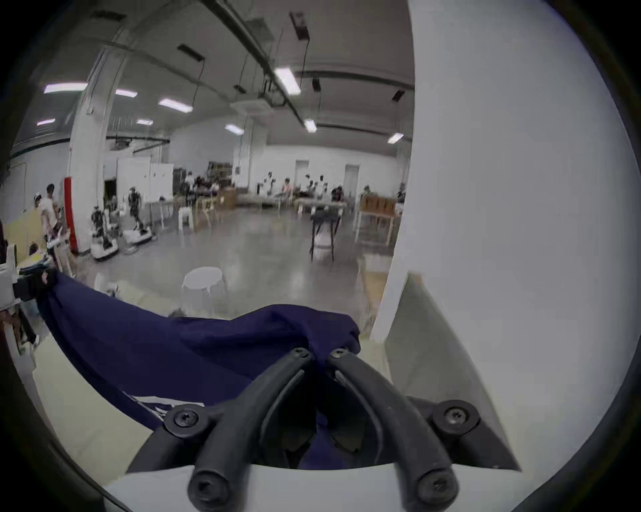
Does the point at [461, 245] or the point at [252, 252] sit farther from the camera?
Answer: the point at [252, 252]
Does the point at [331, 195] appear deeper in the image than the point at [361, 273]? Reply YES or NO.
Answer: YES
How much deeper does the point at [365, 152] sit in the image than the point at [281, 283]? I need it in meters.
Answer: 3.39 metres
How far apart, point to point, are the point at [461, 245] and the point at [365, 152]? I need it in meters.
Answer: 6.44 metres
How far does the point at [372, 279] lie from the point of view of this shot? I need it in meters.
Answer: 2.52 metres
Please determine how far apart the point at [252, 252] and the point at [331, 195] are. I need it in meters.
Answer: 3.68 metres
How far do you reckon the point at [372, 279] is from the point at [281, 283]? I need it in meters.
Answer: 1.21 metres
